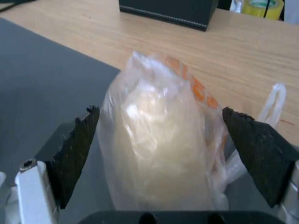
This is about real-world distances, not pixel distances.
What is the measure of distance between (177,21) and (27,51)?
27.3 centimetres

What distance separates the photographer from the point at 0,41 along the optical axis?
26.6cm

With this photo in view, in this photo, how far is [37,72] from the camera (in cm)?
22.0

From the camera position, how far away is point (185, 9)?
0.293 metres

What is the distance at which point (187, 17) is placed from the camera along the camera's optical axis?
29.9 cm

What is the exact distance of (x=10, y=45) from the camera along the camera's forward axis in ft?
0.846

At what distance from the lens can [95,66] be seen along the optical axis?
224mm

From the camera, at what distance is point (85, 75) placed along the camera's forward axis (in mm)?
214

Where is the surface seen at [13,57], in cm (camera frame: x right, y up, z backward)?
(-22.0, 6.6, -23.9)

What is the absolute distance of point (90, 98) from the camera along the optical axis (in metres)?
0.191

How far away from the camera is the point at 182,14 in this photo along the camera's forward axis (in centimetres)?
30.0

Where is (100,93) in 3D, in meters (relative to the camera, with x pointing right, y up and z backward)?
(-0.063, 0.018, -0.193)

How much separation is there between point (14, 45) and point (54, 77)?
119 mm

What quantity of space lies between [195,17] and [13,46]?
12.91 inches

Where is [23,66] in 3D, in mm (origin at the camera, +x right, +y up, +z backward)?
(-194, 52, -227)
